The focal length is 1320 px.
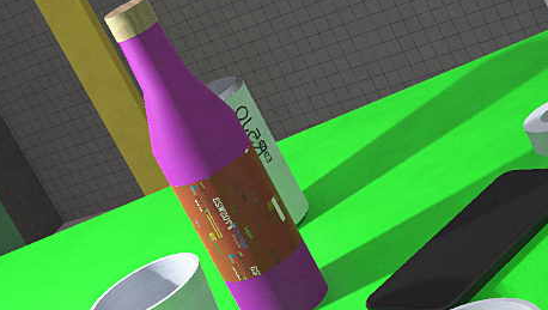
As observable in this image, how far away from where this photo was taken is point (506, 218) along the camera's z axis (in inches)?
33.12

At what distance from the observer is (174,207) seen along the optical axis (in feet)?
4.00

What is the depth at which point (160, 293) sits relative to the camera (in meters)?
0.82

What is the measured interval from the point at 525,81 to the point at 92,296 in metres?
0.40

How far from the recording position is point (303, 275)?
874mm

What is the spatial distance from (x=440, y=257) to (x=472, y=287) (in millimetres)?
53

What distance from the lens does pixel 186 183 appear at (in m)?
0.85

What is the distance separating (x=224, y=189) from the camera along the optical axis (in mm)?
844

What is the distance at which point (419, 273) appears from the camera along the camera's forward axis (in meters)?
0.83

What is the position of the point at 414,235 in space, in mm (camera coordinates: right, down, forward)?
(95, 54, 907)

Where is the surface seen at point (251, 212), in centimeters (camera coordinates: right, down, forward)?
(-1.4, 3.7, 85.2)

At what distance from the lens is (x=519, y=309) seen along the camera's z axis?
0.70 m

